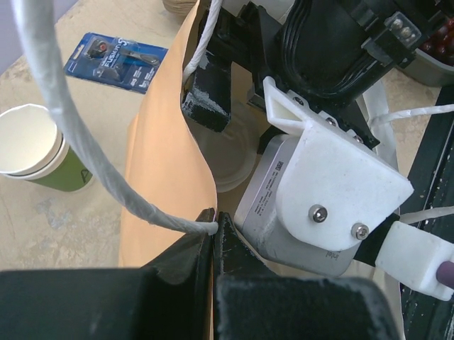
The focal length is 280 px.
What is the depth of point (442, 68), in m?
0.410
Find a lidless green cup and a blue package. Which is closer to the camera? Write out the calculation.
Lidless green cup: at (37, 155), depth ≈ 30.7 cm
Blue package: at (125, 64), depth ≈ 49.3 cm
Compare the depths: 30.7 < 49.3
Closer to the camera: lidless green cup
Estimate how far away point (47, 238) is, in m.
0.396
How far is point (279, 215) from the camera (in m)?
0.086
